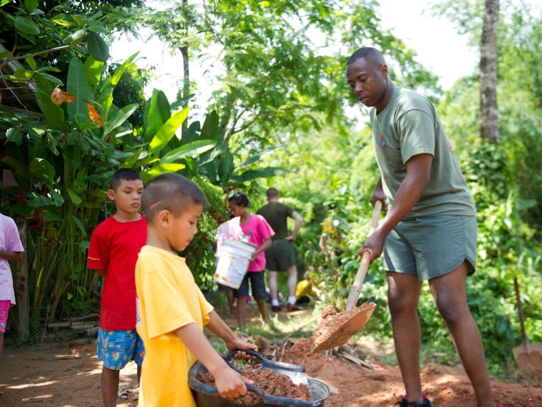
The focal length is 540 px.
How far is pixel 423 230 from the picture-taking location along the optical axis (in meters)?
3.15

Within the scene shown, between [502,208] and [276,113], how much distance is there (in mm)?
3893

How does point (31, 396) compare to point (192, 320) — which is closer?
point (192, 320)

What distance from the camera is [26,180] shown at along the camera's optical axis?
5802mm

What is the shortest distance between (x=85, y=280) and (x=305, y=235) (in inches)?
220

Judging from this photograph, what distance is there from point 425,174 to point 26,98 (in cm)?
480

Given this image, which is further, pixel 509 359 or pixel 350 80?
pixel 509 359

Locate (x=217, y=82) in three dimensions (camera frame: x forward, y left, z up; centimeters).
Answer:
(763, 76, 170)

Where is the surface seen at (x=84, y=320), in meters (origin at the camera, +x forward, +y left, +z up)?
(6.13, 2.10, -1.32)

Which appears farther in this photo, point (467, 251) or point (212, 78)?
point (212, 78)

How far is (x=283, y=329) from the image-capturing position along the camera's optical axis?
6526 millimetres

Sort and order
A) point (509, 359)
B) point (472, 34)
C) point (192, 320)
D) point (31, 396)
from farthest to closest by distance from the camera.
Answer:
point (472, 34) > point (509, 359) > point (31, 396) > point (192, 320)

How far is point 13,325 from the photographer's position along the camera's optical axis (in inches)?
225

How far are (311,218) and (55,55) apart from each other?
8.50 metres

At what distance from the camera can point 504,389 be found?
3791 millimetres

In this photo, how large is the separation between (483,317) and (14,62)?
5456 millimetres

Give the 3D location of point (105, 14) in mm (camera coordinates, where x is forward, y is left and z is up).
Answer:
(6078, 1841, 2102)

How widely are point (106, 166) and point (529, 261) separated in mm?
5615

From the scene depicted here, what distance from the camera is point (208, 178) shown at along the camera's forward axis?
25.4 feet

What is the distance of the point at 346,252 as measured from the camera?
688 cm

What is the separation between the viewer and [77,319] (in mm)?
6060

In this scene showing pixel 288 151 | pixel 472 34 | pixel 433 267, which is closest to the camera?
pixel 433 267

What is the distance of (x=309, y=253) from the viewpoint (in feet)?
26.6
